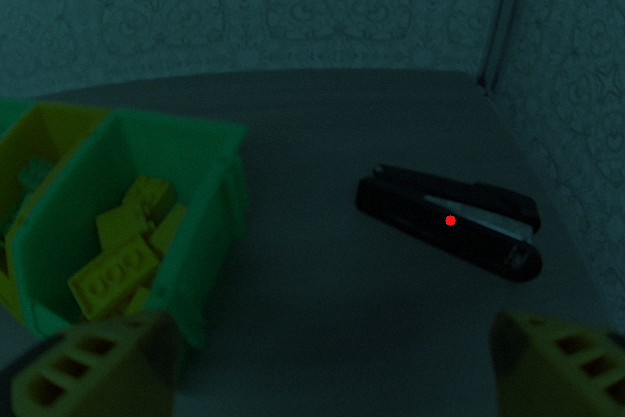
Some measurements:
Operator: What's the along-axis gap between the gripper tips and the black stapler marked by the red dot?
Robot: around 13.9 centimetres
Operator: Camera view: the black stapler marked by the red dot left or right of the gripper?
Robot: right
